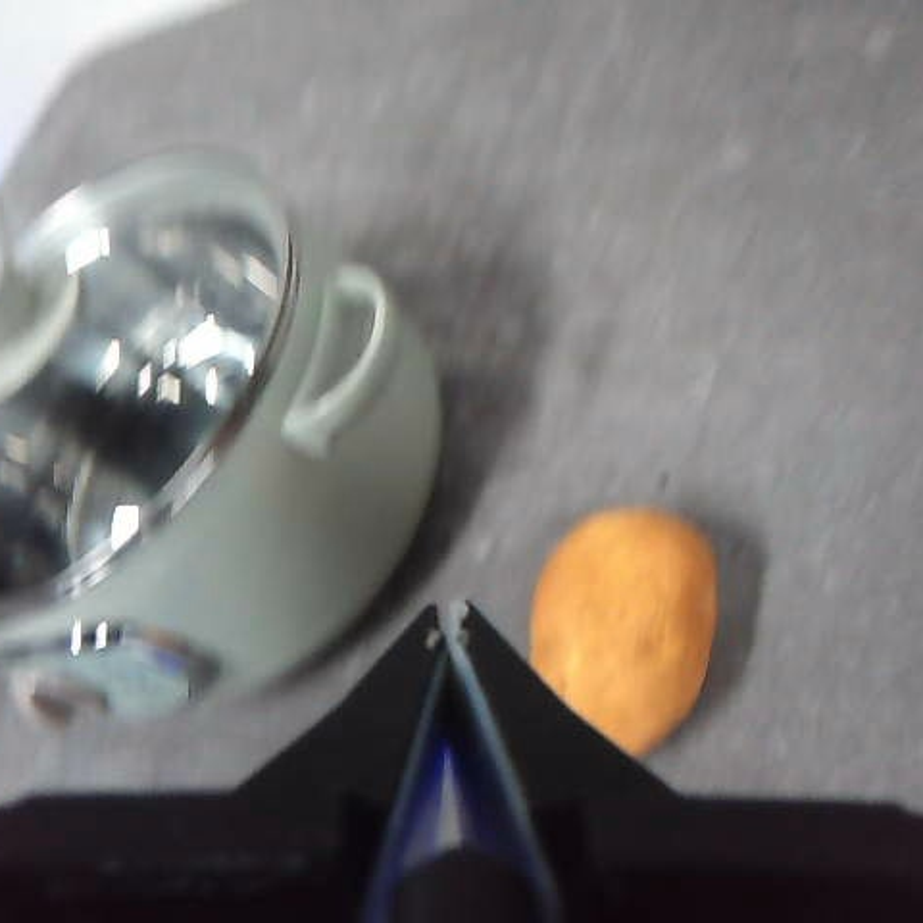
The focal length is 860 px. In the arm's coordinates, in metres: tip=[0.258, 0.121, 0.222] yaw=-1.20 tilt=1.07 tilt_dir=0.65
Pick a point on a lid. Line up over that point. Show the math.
Lid: pixel (91, 374)
Going straight down, the gripper lands at: (730, 879)
Offset right in the image ≈ -0.266 m
Offset up in the image ≈ 0.246 m
Image right, in the arm's axes = (cos(yaw), sin(yaw)) = (cos(-1.20), sin(-1.20)) = (0.362, -0.932)
Image up, in the arm's axes = (-sin(yaw), cos(yaw)) = (0.932, 0.362)
Move = offset right × image right + offset up × image up = -0.266 × (0.362, -0.932) + 0.246 × (0.932, 0.362) = (0.133, 0.337) m
Target = tip + move = (0.258, 0.121) + (0.133, 0.337) = (0.391, 0.458) m
Distance to move = √(0.133² + 0.337²) = 0.362 m
Already lined up (within 0.02 m)? 0.362 ≥ 0.02, so no
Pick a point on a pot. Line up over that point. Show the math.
Pot: pixel (95, 508)
Going straight down, the gripper lands at: (730, 879)
Offset right in the image ≈ -0.294 m
Offset up in the image ≈ 0.198 m
Image right, in the arm's axes = (cos(yaw), sin(yaw)) = (cos(-1.20), sin(-1.20)) = (0.362, -0.932)
Image up, in the arm's axes = (-sin(yaw), cos(yaw)) = (0.932, 0.362)
Move = offset right × image right + offset up × image up = -0.294 × (0.362, -0.932) + 0.198 × (0.932, 0.362) = (0.078, 0.346) m
Target = tip + move = (0.258, 0.121) + (0.078, 0.346) = (0.336, 0.467) m
Distance to move = √(0.078² + 0.346²) = 0.355 m
Already lined up (within 0.02 m)? 0.355 ≥ 0.02, so no
